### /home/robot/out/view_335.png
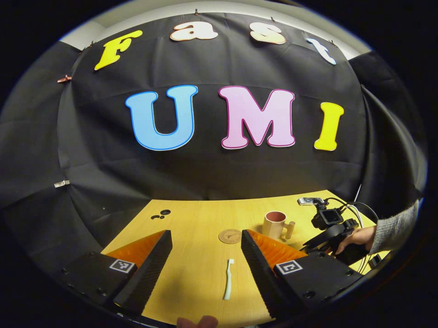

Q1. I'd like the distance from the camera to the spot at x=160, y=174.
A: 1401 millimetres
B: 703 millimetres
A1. B

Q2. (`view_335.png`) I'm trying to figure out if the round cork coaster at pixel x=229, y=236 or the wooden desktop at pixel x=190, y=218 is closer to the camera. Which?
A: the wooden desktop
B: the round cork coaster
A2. B

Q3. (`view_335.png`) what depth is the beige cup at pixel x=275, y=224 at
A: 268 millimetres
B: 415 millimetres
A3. B

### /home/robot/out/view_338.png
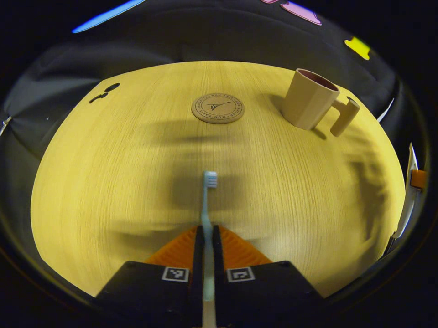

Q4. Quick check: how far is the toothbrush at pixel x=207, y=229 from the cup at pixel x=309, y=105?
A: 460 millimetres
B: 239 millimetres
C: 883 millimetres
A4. B

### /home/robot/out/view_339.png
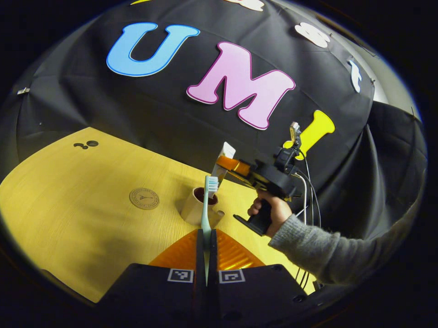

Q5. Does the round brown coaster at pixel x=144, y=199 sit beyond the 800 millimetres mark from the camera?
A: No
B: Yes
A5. A

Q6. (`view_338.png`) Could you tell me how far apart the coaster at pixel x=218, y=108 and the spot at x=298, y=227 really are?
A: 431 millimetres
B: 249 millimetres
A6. B

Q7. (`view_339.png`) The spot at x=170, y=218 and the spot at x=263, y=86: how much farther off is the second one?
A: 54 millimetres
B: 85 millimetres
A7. B

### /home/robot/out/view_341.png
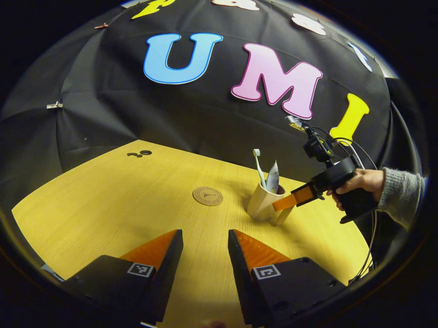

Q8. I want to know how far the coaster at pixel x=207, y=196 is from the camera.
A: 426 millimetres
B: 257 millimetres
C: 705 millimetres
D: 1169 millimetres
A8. A

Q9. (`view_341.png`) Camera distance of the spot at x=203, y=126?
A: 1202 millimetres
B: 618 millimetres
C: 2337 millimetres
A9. B

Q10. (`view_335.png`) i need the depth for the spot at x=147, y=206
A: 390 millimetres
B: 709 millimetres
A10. B

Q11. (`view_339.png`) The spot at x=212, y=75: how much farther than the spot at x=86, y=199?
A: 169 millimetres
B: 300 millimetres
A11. A

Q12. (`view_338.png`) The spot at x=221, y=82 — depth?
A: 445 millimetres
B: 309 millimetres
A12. B

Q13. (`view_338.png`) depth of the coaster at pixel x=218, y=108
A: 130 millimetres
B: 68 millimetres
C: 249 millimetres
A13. C

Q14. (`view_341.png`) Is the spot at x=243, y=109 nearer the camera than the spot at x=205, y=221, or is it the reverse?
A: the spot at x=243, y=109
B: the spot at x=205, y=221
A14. B

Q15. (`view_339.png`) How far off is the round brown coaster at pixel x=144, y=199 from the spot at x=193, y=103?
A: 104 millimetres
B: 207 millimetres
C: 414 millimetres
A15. C

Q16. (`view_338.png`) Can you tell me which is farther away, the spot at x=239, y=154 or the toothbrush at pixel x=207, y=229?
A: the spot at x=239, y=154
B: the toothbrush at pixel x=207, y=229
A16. A

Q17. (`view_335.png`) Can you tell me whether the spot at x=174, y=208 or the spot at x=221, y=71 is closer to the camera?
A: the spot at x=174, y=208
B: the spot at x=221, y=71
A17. B

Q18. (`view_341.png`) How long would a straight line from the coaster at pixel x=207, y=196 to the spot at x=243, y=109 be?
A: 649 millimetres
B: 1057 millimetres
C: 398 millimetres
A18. C

